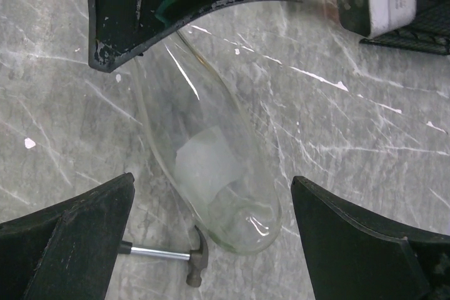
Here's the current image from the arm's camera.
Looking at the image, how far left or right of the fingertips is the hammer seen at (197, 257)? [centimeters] 2.1cm to the left.
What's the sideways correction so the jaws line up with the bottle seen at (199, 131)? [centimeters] 2.0cm to the left.
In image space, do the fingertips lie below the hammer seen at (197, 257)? No.
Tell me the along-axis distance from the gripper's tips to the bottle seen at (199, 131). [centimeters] About 13.4cm.
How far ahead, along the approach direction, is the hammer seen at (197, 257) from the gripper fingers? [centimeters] About 2.1cm.
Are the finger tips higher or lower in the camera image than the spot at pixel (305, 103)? Lower.
